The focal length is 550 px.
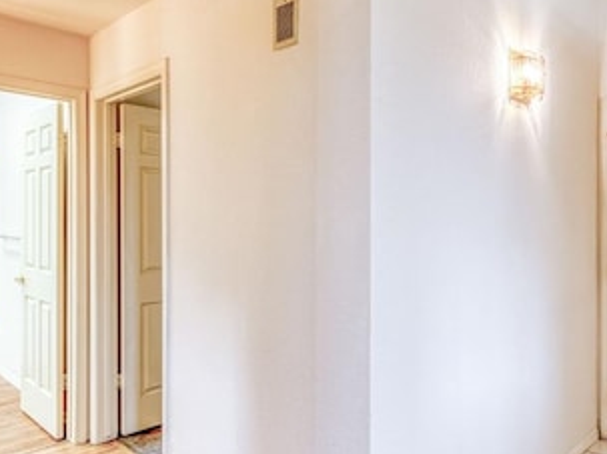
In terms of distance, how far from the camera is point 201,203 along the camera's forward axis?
2439 millimetres

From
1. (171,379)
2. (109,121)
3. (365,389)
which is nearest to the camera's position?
(365,389)

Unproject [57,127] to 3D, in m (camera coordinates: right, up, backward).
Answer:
(-1.43, 0.59, -3.49)

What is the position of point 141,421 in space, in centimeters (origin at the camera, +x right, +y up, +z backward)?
(-98, -121, -350)

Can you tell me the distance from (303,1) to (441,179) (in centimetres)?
78

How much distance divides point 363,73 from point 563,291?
1.79 meters

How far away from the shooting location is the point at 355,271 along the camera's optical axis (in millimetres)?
1718

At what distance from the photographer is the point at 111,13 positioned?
9.82 ft

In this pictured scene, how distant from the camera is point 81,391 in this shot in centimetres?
334

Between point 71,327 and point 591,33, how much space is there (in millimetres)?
3461

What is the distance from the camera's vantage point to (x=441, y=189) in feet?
6.42

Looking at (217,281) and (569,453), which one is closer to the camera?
(217,281)

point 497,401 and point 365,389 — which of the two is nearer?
point 365,389

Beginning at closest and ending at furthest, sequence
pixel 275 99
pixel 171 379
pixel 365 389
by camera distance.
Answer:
1. pixel 365 389
2. pixel 275 99
3. pixel 171 379

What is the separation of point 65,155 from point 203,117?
4.59ft

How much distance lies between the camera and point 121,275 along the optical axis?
11.1 ft

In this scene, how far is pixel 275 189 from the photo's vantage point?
6.69 ft

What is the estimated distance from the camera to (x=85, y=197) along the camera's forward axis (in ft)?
10.9

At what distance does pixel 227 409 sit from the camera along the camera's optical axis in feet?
7.49

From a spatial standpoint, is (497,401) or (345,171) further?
(497,401)

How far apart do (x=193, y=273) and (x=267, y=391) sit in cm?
68

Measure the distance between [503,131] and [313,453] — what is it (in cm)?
151

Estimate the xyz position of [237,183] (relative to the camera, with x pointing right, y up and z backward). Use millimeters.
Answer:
(-246, 170, -2224)
